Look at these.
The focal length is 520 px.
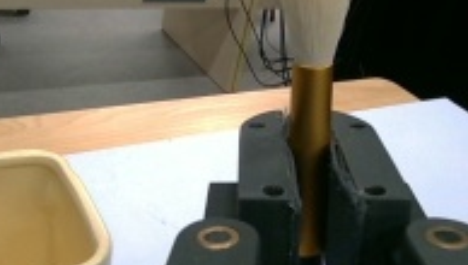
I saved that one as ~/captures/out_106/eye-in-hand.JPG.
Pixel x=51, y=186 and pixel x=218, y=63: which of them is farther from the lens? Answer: Pixel x=218, y=63.
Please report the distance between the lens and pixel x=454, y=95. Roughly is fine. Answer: 155 cm.
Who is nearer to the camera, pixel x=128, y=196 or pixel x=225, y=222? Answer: Pixel x=225, y=222.
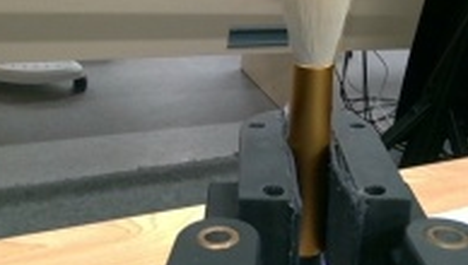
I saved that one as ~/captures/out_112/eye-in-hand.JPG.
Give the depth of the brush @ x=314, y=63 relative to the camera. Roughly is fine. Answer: 9 cm.
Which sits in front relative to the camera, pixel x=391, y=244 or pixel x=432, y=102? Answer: Pixel x=391, y=244.
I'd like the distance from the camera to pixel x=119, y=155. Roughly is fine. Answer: 155 cm.
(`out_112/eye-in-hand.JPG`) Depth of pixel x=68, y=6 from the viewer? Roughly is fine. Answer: 129 cm.
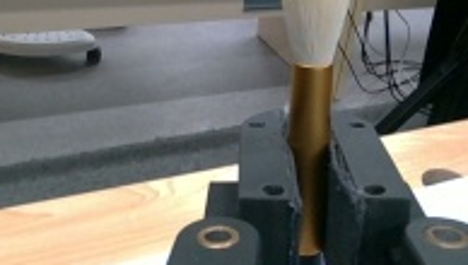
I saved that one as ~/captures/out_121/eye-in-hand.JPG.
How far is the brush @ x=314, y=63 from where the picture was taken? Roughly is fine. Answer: 9 cm.
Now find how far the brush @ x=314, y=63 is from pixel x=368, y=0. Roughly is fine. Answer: 162 cm.
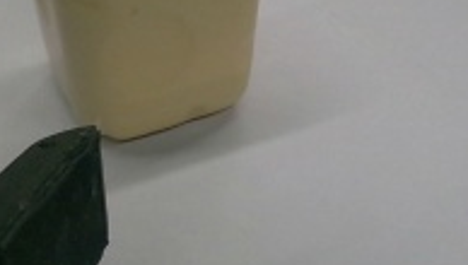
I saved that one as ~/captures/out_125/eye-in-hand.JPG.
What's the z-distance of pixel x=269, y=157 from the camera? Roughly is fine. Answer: 23 cm.
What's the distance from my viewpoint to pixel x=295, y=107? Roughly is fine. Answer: 26 cm.
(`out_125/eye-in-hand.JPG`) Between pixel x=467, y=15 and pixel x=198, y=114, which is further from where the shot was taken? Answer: Pixel x=467, y=15.
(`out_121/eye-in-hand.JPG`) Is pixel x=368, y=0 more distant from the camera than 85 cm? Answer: Yes.
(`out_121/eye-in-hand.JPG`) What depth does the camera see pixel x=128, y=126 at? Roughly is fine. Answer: 150 cm.
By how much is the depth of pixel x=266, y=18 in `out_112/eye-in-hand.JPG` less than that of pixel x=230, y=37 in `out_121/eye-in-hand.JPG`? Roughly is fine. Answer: 58 cm.
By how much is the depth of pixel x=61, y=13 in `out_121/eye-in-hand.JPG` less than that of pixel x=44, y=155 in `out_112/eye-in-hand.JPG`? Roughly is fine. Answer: 22 cm.
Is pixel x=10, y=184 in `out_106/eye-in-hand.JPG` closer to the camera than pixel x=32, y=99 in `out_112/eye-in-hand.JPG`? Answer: Yes.
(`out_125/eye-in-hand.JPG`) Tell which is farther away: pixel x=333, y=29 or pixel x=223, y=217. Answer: Pixel x=333, y=29.
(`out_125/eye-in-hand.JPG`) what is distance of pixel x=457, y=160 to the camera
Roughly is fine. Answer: 24 cm.
